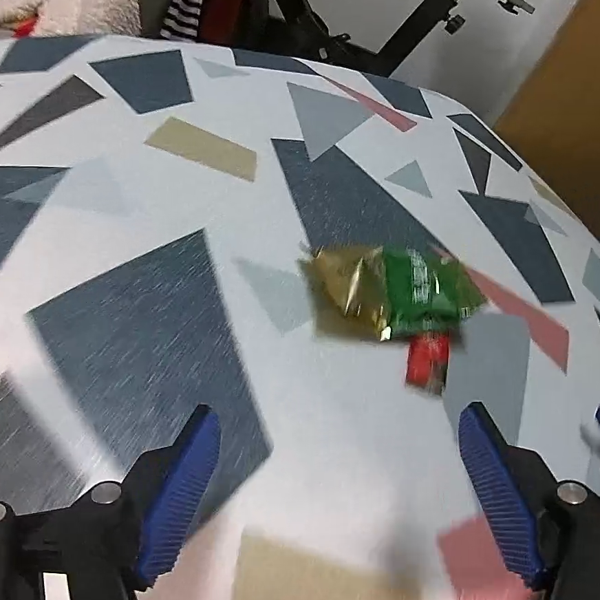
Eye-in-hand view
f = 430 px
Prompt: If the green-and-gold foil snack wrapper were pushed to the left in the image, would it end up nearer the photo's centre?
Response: yes

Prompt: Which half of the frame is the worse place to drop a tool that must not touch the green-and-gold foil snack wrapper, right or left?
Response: right

